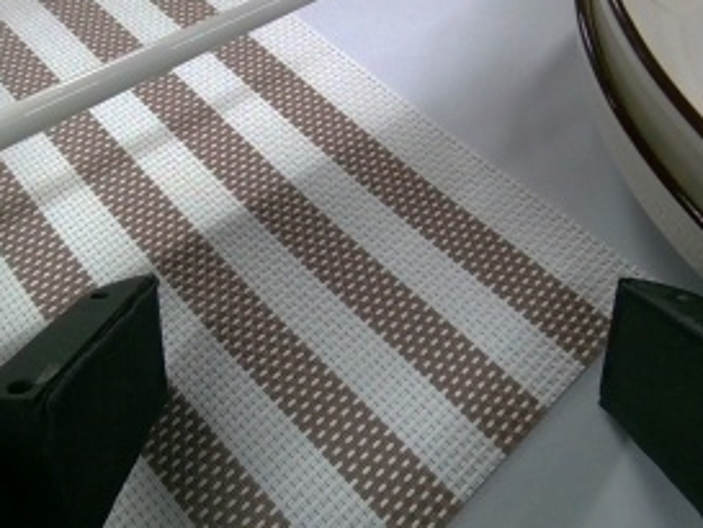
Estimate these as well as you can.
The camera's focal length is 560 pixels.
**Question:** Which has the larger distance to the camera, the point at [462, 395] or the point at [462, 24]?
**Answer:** The point at [462, 24].

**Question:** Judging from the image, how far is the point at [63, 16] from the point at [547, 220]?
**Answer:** 136 millimeters.

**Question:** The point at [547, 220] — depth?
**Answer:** 119 millimeters.

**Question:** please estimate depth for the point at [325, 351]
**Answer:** 103 millimeters.

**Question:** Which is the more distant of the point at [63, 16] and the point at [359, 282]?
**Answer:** The point at [63, 16].

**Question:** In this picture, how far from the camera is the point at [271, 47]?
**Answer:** 145 millimeters.

